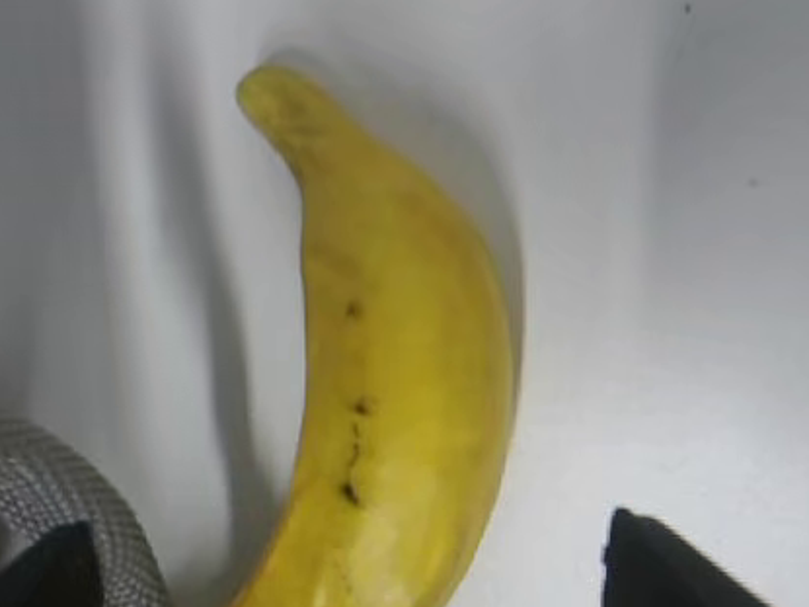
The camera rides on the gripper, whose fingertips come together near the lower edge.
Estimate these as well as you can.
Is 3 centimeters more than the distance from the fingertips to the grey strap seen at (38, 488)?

no

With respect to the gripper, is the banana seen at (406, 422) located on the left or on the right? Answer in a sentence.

To bring the tool in line with the banana seen at (406, 422), nudge it right.

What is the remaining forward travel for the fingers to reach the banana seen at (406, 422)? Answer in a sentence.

The forward offset of the banana seen at (406, 422) from the gripper's fingertips along the approach axis is 1.8 inches.

